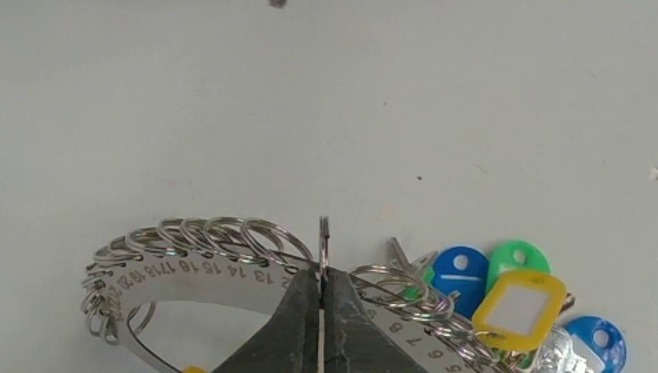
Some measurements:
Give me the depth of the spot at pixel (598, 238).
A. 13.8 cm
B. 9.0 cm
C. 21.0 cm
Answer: C.
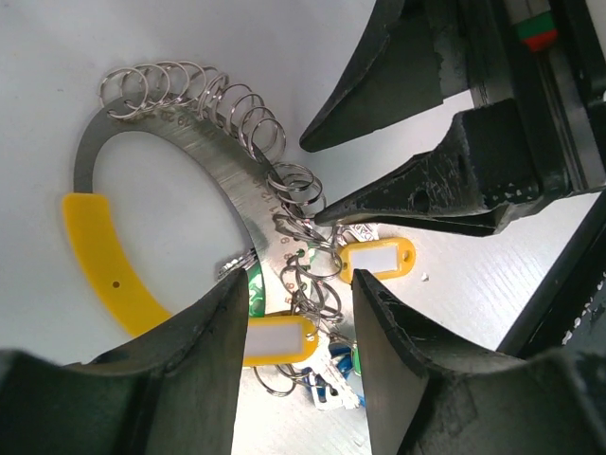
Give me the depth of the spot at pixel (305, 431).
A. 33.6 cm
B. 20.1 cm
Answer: B.
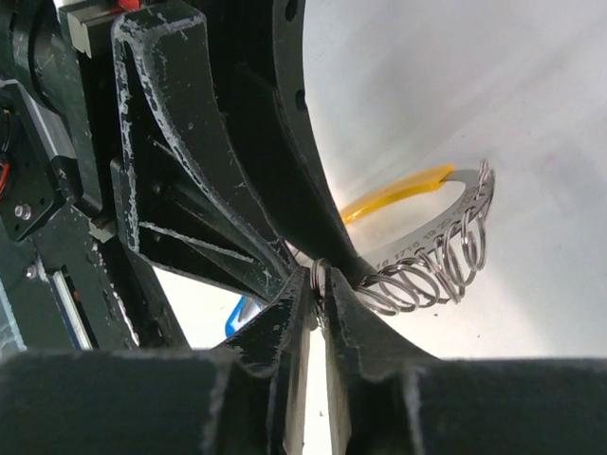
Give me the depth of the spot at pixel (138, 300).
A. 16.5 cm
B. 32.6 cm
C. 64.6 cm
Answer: B.
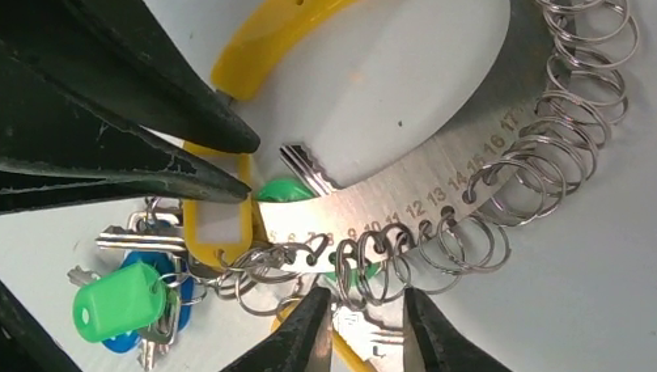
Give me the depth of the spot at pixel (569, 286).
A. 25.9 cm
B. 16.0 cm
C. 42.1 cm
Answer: B.
